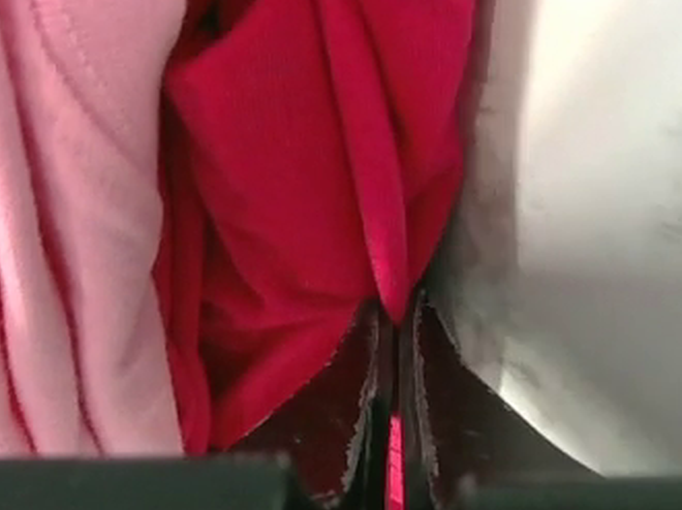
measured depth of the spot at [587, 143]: 11.0 cm
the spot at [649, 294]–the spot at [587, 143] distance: 2.2 cm
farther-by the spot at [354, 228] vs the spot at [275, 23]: 2.0 cm
